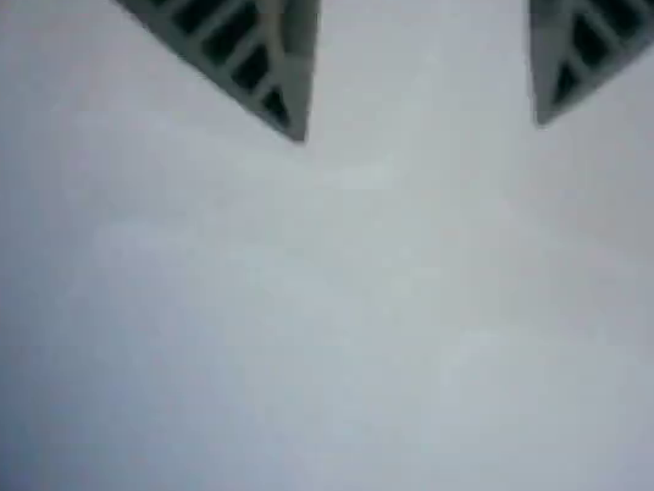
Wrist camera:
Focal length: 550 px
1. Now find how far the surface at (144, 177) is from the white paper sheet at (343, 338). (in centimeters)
approx 9.6 centimetres
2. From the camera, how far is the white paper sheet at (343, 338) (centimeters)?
That's 20.6 centimetres.
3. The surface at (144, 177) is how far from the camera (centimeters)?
The surface at (144, 177) sits about 21.0 centimetres away.
